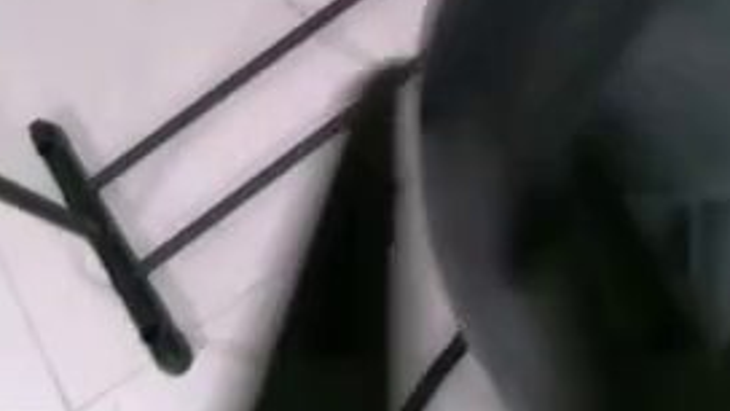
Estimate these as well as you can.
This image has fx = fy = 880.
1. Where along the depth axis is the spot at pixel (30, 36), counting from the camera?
approximately 127.8 centimetres
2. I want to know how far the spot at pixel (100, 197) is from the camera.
approximately 117.8 centimetres
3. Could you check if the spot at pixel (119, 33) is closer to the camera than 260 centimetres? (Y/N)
Y
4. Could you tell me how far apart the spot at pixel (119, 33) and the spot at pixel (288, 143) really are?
approximately 32.0 centimetres
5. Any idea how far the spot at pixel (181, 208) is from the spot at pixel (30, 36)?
approximately 37.9 centimetres
